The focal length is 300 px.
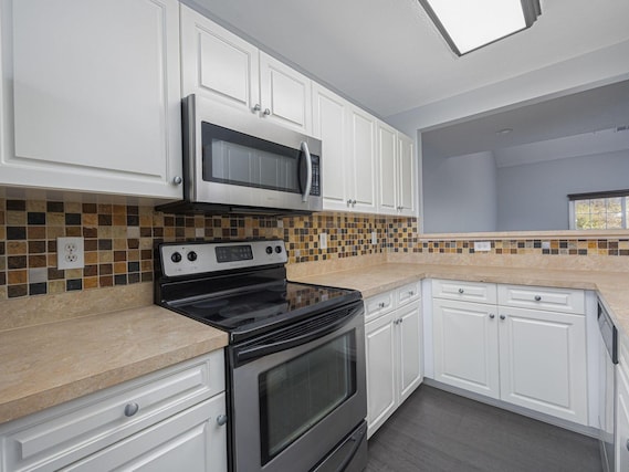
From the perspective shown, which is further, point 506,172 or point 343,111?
point 506,172

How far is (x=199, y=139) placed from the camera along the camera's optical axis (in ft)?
3.63

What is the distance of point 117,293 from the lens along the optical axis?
1.22 meters

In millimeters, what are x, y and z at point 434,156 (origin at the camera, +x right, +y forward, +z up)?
(1575, 3937, 1041)

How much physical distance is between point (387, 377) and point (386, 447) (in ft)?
1.12

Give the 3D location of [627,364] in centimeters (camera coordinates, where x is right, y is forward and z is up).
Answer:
(93, 89, -38)

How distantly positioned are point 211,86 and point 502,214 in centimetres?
706

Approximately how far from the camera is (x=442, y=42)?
1.83 metres

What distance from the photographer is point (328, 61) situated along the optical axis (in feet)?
6.69

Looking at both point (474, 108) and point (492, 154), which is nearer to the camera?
point (474, 108)

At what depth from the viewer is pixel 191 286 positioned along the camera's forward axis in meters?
1.35

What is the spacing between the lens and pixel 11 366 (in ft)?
2.37

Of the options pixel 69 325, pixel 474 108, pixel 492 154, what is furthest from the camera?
pixel 492 154

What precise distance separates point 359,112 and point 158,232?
58.6 inches

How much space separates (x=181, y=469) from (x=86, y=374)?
15.1 inches

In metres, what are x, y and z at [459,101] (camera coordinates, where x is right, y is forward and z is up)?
(1.22, 2.54, 1.14)

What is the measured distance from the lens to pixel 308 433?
45.3 inches

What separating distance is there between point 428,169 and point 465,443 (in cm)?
291

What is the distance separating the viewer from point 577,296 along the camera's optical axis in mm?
1635

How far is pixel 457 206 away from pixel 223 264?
13.0 feet

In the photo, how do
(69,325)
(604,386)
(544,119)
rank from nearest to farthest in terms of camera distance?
(69,325) → (604,386) → (544,119)

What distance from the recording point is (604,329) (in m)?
1.30

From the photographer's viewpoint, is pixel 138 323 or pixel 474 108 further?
pixel 474 108
